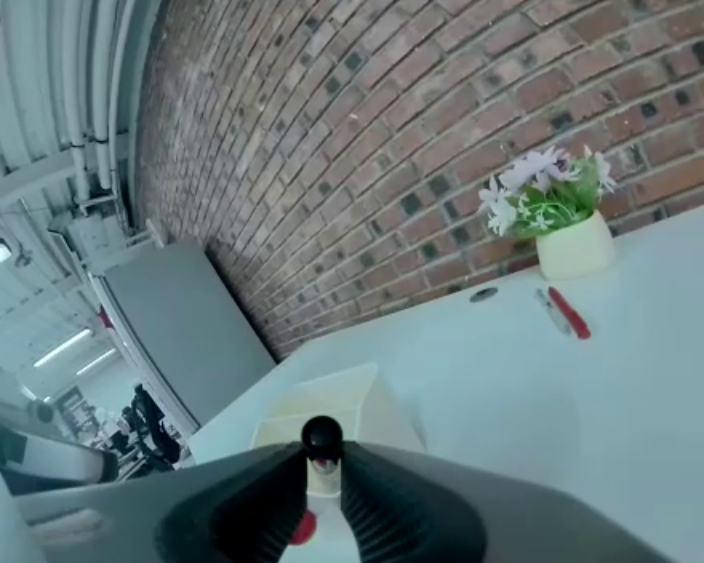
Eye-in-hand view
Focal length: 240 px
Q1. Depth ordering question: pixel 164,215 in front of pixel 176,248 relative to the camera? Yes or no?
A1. No.

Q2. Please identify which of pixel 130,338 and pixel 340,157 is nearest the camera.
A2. Pixel 340,157.

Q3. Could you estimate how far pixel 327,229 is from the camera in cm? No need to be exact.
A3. 73 cm.

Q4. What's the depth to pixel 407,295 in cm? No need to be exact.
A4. 67 cm.

